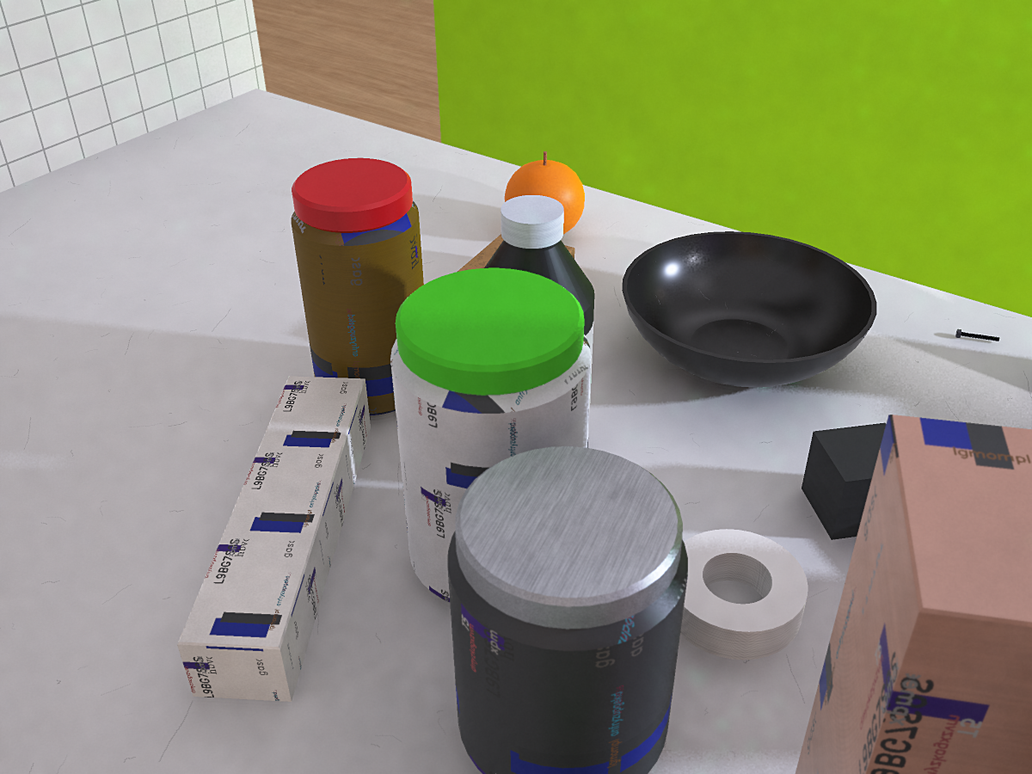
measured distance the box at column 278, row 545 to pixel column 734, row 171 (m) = 0.790
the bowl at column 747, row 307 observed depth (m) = 0.695
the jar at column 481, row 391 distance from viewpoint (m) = 0.413
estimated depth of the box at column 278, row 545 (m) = 0.478
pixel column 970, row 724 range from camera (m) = 0.255
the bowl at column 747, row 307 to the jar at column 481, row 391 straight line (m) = 0.333
